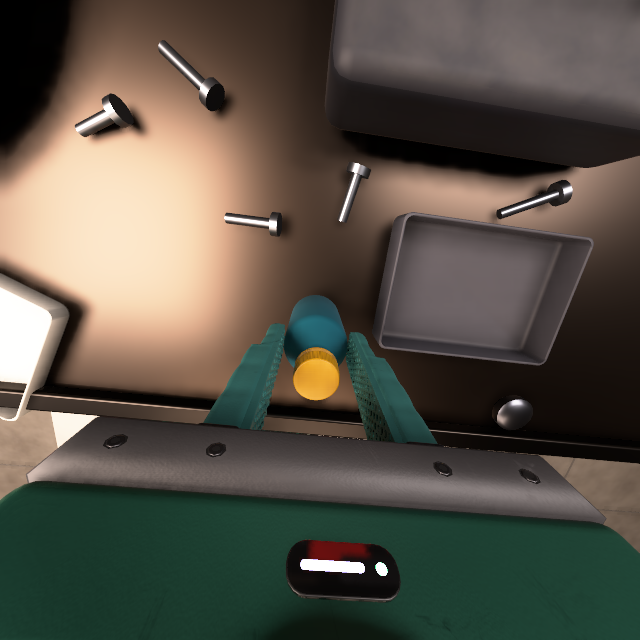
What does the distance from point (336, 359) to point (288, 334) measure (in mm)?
40

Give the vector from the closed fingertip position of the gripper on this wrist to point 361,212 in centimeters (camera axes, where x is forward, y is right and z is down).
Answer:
(5.4, 4.4, -12.4)

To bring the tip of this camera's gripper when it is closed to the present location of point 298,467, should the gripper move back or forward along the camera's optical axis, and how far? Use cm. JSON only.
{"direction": "back", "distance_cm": 14.4}

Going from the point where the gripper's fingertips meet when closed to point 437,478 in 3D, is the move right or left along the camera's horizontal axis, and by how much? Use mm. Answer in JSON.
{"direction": "right", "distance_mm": 32}

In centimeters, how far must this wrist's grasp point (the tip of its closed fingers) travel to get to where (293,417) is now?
14.2

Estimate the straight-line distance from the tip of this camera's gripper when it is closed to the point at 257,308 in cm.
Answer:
10.7

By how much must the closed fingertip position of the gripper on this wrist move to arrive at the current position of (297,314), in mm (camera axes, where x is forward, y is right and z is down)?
(9, -15, -22)

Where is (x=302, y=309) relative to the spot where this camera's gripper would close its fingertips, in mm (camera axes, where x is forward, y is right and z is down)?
(16, -12, -26)

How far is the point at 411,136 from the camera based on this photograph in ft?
0.74

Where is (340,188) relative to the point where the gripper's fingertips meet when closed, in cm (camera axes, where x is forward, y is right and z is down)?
(4.7, 2.3, -14.4)

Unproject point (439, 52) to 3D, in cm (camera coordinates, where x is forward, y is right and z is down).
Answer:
(15.3, 6.9, -15.5)

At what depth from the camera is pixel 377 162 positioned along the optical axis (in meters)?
0.25

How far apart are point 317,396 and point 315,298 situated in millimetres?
116

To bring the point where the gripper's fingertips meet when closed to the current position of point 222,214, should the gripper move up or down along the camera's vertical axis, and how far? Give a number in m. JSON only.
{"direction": "up", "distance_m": 0.121}

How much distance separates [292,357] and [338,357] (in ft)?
0.11

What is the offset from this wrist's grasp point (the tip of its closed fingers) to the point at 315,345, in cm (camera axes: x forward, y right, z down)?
(-3.2, 0.0, -0.1)

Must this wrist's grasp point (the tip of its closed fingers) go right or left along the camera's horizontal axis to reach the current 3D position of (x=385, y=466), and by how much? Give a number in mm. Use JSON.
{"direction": "right", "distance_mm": 20}

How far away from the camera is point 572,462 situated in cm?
134.7

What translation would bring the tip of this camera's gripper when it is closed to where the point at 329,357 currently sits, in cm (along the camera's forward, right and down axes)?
(-4.9, 0.9, 0.5)

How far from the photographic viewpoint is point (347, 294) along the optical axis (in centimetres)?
28.5
